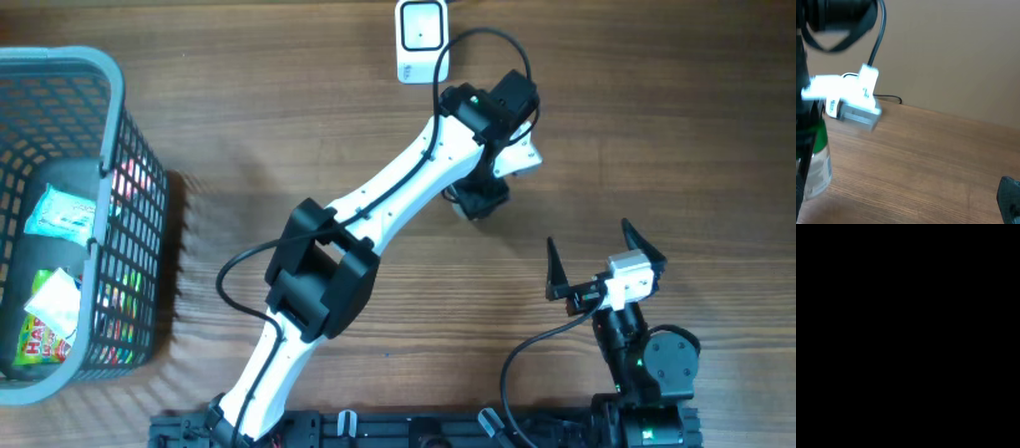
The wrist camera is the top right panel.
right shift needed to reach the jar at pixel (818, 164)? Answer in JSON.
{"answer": false}
